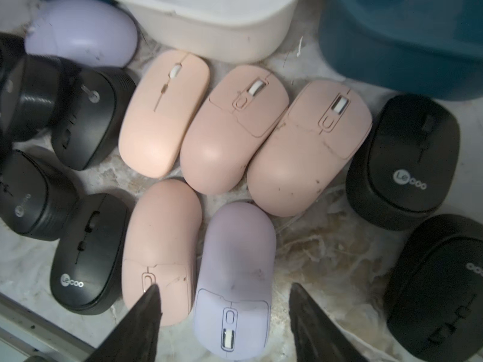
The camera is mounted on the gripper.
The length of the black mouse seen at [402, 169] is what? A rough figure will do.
10 cm
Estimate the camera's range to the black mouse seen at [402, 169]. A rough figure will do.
14 cm
